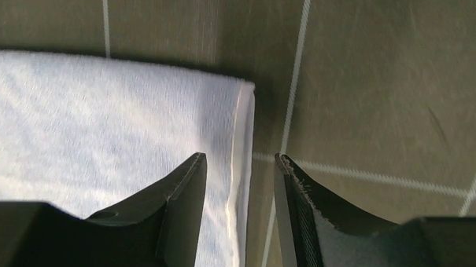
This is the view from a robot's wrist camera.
Moving straight along its axis, the tool tip reaches the level of the towel located at (88, 129) after 4.2 centimeters.
Relative to the end effector, the towel located at (88, 129) falls on the left.
